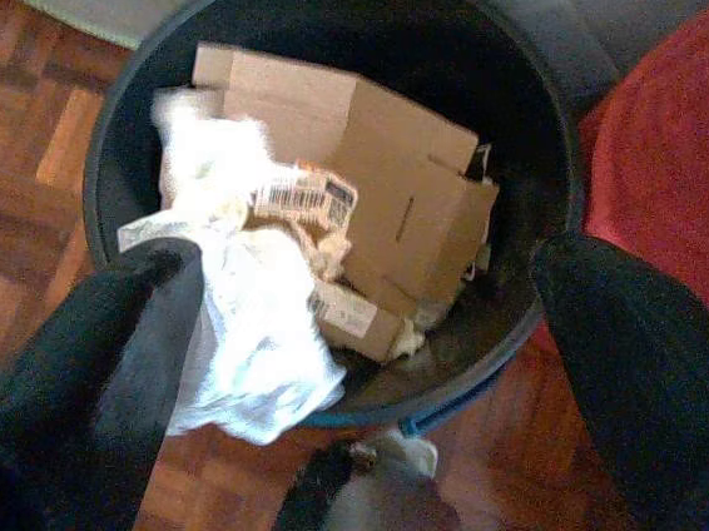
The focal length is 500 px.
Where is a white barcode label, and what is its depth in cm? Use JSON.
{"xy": [337, 306], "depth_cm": 40.3}
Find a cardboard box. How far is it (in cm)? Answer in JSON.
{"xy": [419, 223], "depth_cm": 38.5}
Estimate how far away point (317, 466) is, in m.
0.263
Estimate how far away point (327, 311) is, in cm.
40.1
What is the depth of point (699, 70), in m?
0.210
